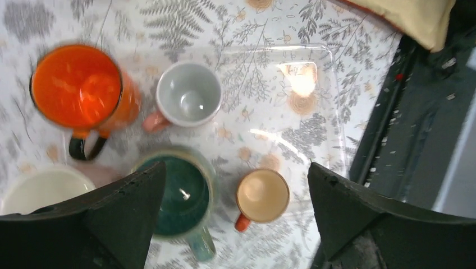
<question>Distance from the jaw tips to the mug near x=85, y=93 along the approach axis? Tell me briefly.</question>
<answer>6.4 inches from the fingertips.</answer>
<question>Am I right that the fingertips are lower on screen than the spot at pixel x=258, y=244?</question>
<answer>No.</answer>
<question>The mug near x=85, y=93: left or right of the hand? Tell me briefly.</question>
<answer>Left for the mug near x=85, y=93.</answer>
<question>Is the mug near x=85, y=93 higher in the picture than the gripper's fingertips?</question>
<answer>Yes.</answer>
